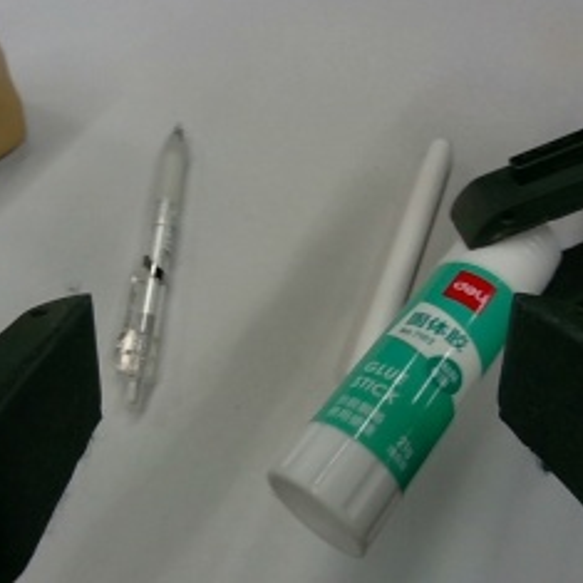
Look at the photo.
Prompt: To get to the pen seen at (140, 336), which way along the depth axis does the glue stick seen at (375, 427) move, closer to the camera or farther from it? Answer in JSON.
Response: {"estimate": "farther"}

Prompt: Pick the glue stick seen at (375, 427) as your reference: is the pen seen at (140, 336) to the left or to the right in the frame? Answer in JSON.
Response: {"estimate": "left"}

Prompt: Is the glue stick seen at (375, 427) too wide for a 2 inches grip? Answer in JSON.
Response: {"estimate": false}

